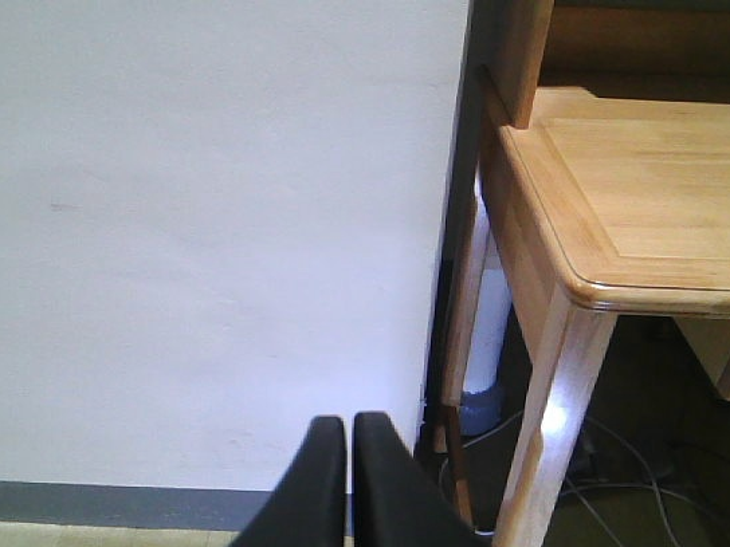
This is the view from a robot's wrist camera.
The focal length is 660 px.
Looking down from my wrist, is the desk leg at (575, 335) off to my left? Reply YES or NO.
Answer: NO
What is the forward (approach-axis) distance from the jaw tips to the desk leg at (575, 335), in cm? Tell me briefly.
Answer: That'd be 37.7 centimetres.
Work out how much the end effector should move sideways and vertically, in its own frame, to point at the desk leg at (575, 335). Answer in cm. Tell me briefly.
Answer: Shift 18.6 centimetres right and 15.6 centimetres down.
